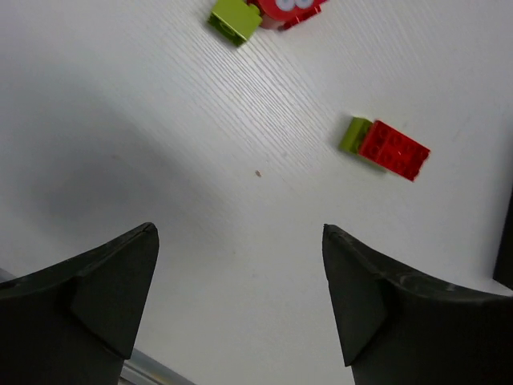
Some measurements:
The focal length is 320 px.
Would shoving the green brick seen at (358, 128) rightward bring it closer to the middle of the picture? No.
A graduated filter darkens the photo progressively toward its top edge. Which of the green lego seen at (236, 19) or the green brick seen at (358, 128) gets darkened more? The green lego.
Scanning the image column by column from left to right, which do you reach first, the green lego seen at (236, 19) or the green brick seen at (358, 128)? The green lego.
